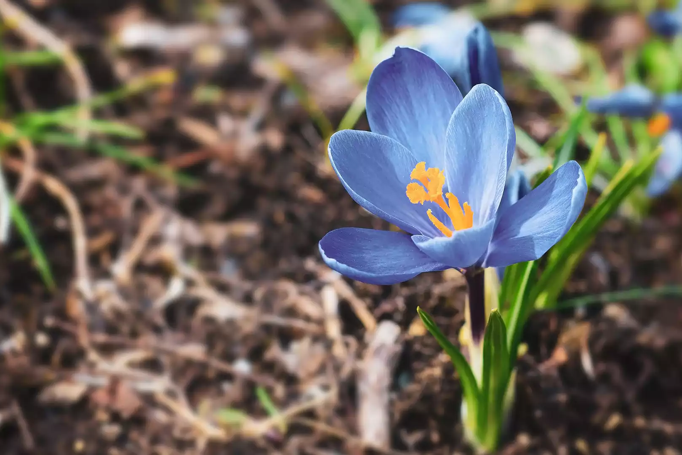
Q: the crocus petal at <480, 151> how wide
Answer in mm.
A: 14
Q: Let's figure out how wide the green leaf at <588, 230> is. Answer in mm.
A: 5
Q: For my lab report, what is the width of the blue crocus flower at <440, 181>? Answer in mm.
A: 52
